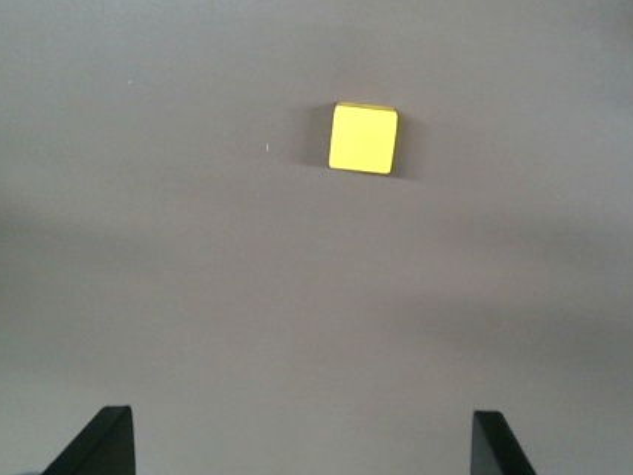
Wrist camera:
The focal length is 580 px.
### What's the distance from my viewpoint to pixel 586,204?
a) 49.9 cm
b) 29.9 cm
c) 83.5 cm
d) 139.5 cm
a)

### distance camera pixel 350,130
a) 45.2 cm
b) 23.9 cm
a)

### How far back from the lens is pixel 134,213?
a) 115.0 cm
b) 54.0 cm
b)

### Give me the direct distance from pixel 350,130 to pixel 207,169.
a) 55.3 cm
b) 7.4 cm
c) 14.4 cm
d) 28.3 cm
c)

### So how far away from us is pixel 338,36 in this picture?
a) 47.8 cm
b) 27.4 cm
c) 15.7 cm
a)

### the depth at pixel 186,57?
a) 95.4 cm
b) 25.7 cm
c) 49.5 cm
c)

